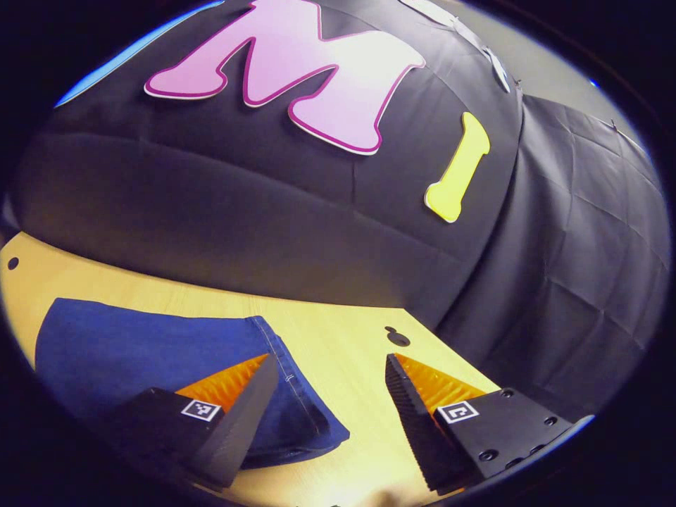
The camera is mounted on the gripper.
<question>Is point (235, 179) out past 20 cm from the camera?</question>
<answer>Yes</answer>
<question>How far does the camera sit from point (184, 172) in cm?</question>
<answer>~22.0 cm</answer>
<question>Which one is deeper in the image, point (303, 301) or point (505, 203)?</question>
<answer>Point (505, 203)</answer>
